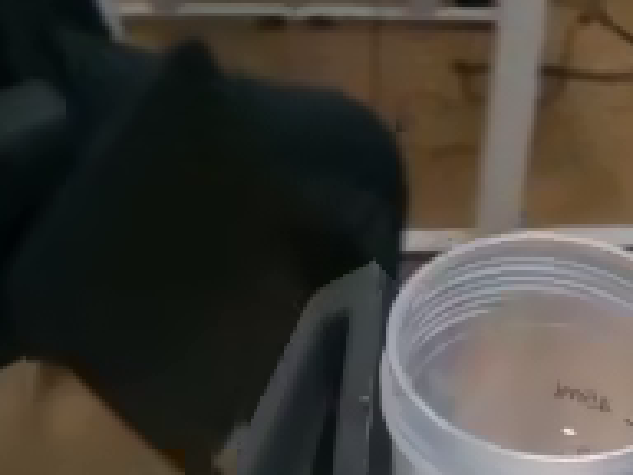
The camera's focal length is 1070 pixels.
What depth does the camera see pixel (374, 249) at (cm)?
Approx. 102.0 cm
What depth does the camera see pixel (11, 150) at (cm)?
Approx. 76.3 cm
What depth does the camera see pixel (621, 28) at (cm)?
Approx. 255.5 cm
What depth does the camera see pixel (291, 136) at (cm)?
Approx. 95.8 cm
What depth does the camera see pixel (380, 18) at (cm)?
Approx. 262.1 cm
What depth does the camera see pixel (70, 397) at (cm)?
Approx. 153.3 cm
